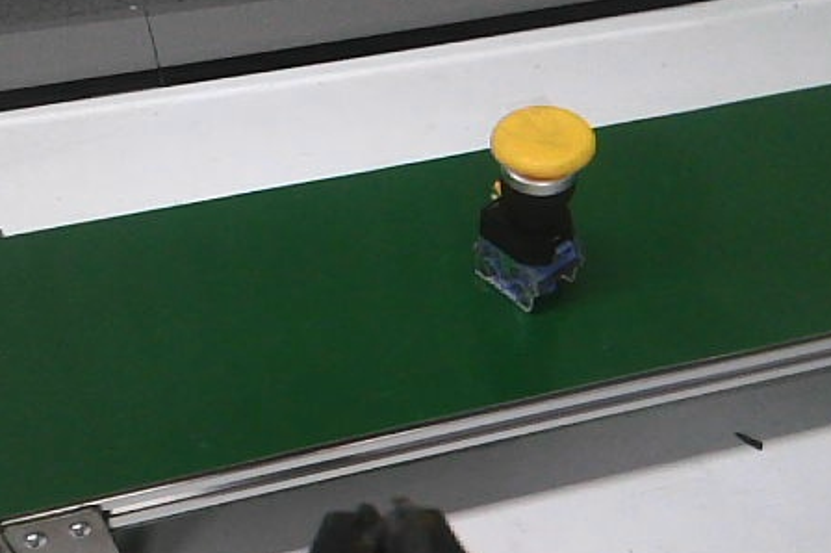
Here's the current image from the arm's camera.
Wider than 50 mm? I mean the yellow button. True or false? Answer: False.
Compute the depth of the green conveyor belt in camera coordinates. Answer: Roughly 361 mm.
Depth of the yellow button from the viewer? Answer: Roughly 320 mm.
